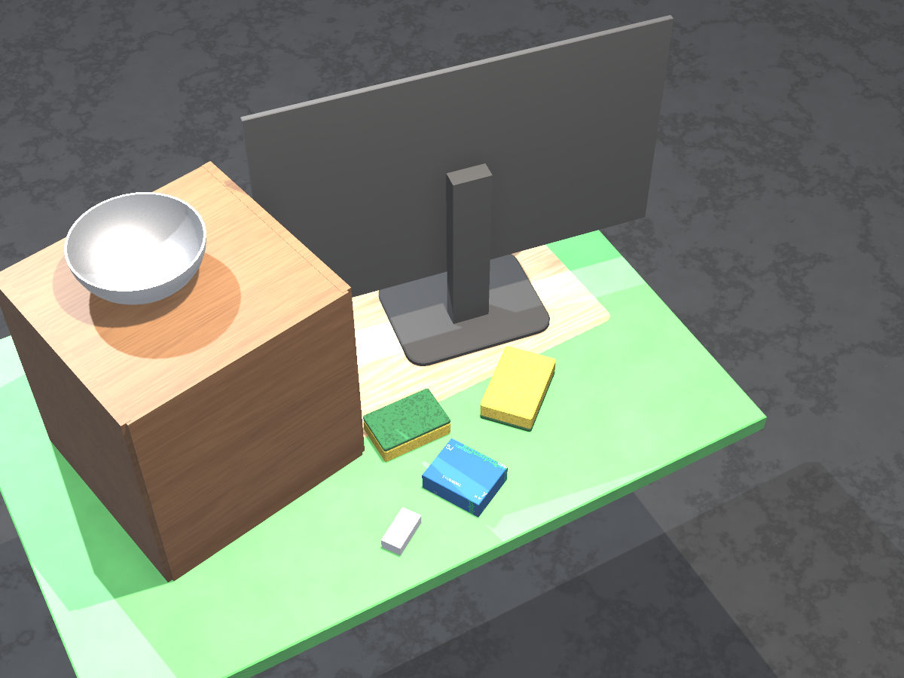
i need the depth for the monitor near column 466, row 178
Roughly is fine. Don't use digits.
=> One hundred seventy-eight centimetres
How far does the box near column 465, row 477 lie from the point of view of this shot? Roughly is fine. Don't use digits.
=> One hundred seventy-eight centimetres
From this vantage point, how far off is the block near column 401, row 531? Roughly is fine. Don't use digits.
=> One hundred seventy-three centimetres
If I'm looking through this camera, how far away is the spot at column 47, row 206? Roughly is fine. Don't use digits.
=> Three hundred forty-seven centimetres
